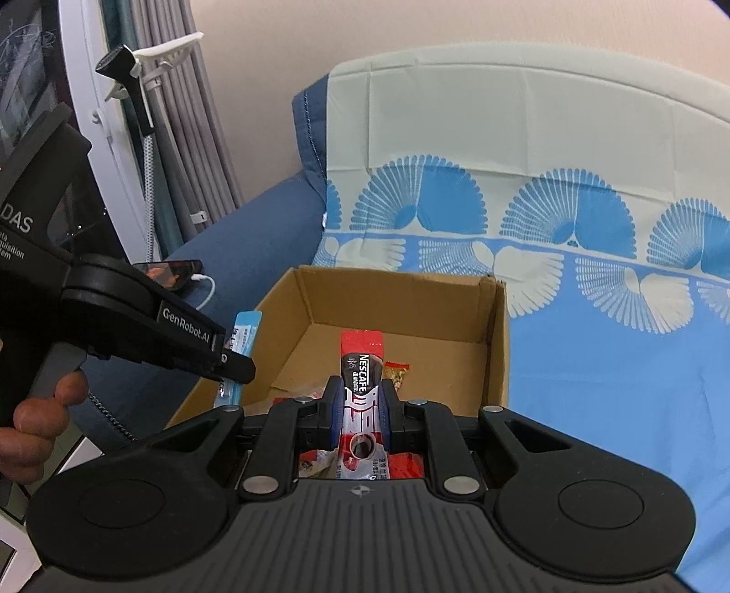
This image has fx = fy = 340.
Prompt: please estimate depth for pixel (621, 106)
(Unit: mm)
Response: 407 mm, roughly.

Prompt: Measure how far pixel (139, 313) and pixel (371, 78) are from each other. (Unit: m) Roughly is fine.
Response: Just about 0.66 m.

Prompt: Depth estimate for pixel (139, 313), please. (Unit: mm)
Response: Around 121 mm.

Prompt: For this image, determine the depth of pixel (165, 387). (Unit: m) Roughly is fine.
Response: The camera is 0.37 m from pixel (165, 387).

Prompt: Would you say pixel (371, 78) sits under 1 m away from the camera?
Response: yes

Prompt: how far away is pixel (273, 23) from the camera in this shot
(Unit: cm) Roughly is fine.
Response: About 68 cm from the camera.

